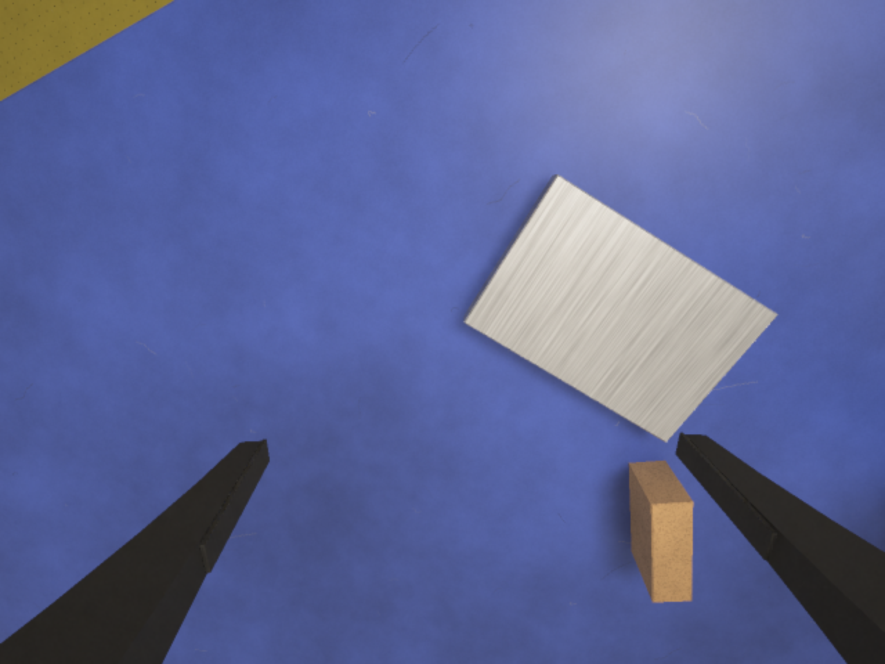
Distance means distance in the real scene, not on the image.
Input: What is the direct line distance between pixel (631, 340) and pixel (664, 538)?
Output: 11.4 cm
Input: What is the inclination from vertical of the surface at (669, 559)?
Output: 90°
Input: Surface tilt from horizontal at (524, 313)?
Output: 0°
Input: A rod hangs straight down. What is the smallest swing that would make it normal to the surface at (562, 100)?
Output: 0°
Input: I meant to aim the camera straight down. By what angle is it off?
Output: 18°
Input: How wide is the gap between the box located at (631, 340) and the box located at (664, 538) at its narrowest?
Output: 2.3 cm
